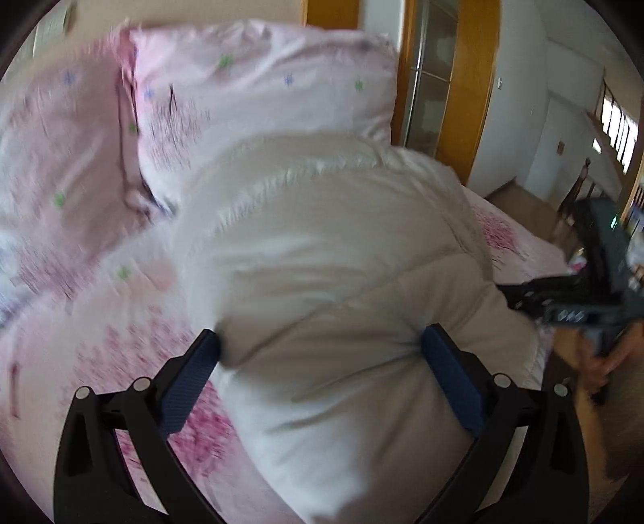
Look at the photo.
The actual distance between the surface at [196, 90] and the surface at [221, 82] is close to 0.040 meters.
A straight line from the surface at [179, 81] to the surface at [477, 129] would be 1.606 meters long.
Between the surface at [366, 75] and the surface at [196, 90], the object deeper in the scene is the surface at [366, 75].
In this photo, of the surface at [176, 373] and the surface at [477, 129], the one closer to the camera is the surface at [176, 373].
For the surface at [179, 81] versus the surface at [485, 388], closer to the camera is the surface at [485, 388].
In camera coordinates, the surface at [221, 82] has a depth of 0.279 meters.
